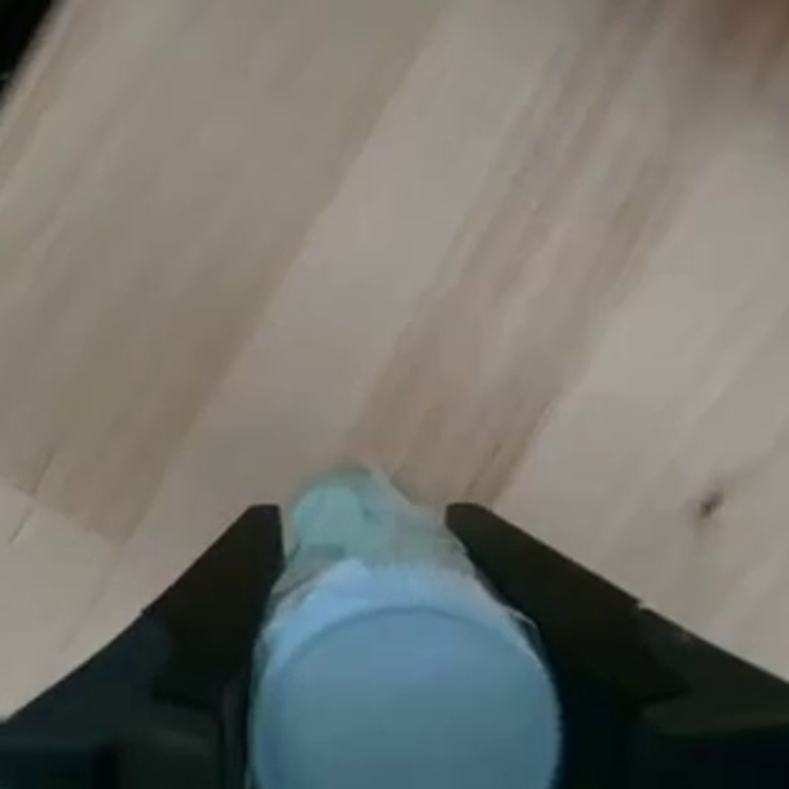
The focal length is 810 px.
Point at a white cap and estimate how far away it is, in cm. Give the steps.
Position in the image: (405, 704)
Edges: (252, 712), (559, 712)
Size in the image = 559 - 252 = 307 px
Actual size ~ 2.5 cm
Distance = focal length * actual size / size in the image = 810 * 2.5 / 307 = 6.6 cm
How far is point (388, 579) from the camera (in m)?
0.068
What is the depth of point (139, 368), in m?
0.127
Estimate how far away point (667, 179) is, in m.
0.123
